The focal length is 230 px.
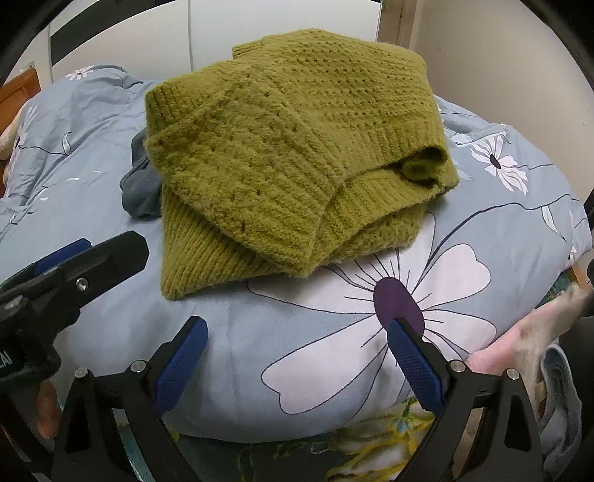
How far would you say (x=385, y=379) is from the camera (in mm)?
103

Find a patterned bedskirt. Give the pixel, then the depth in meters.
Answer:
(334,445), 0.086 meters

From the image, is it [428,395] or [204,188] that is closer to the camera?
[428,395]

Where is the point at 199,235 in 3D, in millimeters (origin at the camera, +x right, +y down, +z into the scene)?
(-48, -10, 106)

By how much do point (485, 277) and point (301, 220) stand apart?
152mm

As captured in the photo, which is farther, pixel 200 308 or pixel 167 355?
pixel 200 308

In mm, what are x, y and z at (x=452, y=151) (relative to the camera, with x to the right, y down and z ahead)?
(231, -154, 253)

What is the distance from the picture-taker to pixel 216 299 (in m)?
0.131

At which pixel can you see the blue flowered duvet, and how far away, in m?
(482,230), 0.158 m

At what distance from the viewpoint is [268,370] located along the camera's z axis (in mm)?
106

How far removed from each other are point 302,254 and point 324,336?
5.0 centimetres

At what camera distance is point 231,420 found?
90 millimetres

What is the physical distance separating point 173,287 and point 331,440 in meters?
0.123

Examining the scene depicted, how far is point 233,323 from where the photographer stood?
0.398 feet

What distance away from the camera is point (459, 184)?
0.652ft

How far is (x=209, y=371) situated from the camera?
10.4 cm

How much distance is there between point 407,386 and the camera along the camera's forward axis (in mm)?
100

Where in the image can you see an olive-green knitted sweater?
(290, 148)

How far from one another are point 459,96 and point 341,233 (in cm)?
242.6
